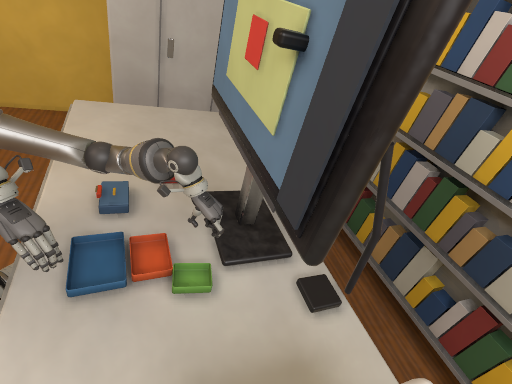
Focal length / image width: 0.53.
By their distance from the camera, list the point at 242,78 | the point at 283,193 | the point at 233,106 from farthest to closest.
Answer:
the point at 233,106, the point at 242,78, the point at 283,193

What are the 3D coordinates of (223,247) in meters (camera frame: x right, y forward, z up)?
(-0.116, 1.006, -0.198)

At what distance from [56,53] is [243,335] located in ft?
10.35

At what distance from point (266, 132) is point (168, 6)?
1.55m

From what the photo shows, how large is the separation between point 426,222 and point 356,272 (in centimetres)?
96.6

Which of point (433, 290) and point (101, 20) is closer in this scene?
point (433, 290)

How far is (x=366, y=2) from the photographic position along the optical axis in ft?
1.29

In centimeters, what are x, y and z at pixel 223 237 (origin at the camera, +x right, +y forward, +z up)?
(-12.0, 104.4, -16.9)

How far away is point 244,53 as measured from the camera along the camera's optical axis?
2.673 feet

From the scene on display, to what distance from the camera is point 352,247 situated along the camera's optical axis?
234.0 cm

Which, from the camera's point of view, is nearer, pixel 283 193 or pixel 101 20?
pixel 283 193

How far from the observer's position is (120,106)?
1.76 metres

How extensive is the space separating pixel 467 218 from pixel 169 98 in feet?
6.63

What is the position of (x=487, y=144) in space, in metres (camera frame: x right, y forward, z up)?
(1.088, 1.325, 0.223)

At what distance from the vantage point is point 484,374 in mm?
1362

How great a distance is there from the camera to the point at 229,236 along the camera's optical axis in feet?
3.46

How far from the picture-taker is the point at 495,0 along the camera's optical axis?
1281 millimetres

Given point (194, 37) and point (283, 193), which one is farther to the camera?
point (194, 37)

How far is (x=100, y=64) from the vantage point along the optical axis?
285.1 centimetres

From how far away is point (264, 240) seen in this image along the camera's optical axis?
108.1 cm

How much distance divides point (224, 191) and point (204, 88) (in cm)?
120.3

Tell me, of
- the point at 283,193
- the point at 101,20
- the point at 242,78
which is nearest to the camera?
the point at 283,193

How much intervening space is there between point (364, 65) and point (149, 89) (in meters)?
1.94
